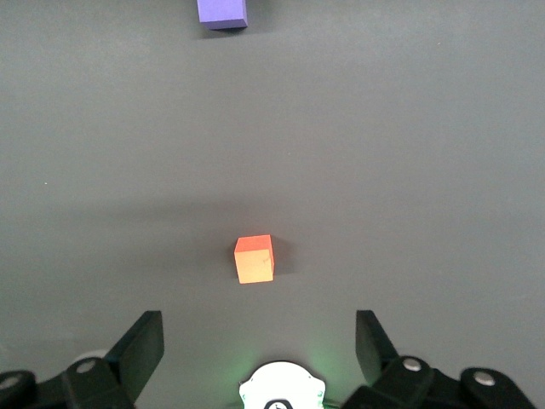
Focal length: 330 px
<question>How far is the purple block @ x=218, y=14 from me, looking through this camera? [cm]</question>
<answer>44.3</answer>
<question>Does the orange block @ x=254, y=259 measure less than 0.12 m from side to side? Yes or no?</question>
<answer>Yes</answer>
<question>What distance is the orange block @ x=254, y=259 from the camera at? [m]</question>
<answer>0.563</answer>
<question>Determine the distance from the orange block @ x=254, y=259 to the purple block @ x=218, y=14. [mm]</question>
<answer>372</answer>
